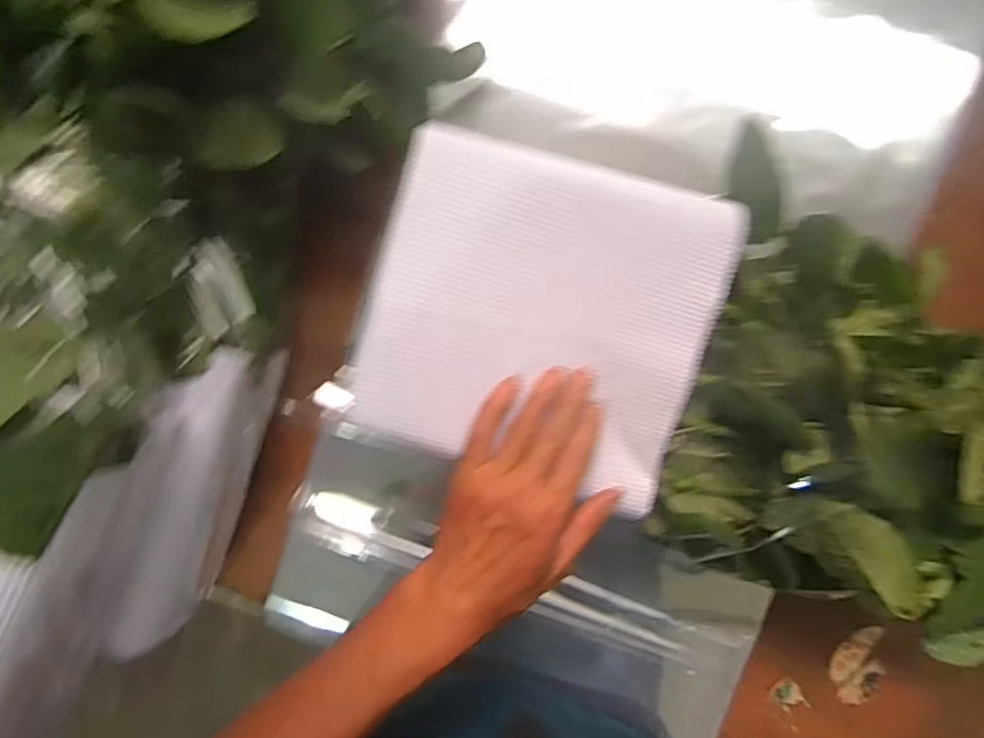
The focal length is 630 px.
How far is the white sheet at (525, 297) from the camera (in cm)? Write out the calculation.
Edge pixels: (375, 269), (699, 364)
True size: about 21.0 cm
Size in pixels = sqrt((699 - 375)^2 + (364 - 269)^2) = 338 px
Distance = focal length * true size / size in pixels = 630 * 21.0 / 338 = 39.1 cm
